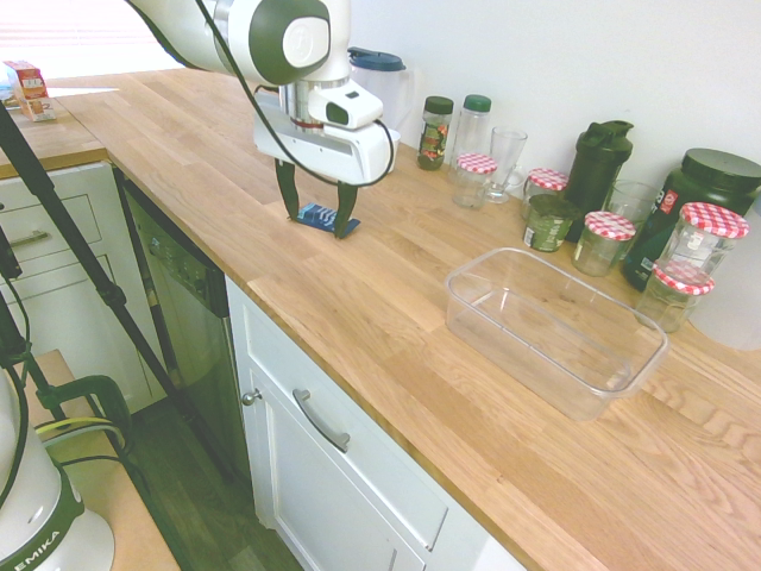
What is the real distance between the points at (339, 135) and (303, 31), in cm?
14.4
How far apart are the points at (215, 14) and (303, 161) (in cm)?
21.6
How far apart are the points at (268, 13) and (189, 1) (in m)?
0.09
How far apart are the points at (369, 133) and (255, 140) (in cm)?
19.1
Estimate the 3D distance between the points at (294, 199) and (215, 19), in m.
0.28
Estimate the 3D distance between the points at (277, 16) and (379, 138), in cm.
19.2
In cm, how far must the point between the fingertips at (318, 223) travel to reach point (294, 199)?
5.0
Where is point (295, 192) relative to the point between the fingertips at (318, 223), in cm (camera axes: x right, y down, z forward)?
-3.2, -4.5, -1.1
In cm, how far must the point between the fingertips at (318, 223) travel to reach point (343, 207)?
7.2
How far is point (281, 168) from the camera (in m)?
0.67
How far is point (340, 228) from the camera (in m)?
0.68
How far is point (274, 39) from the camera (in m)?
0.44
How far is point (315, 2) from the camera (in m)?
0.46
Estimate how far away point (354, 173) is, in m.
0.60
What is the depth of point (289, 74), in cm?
46.9
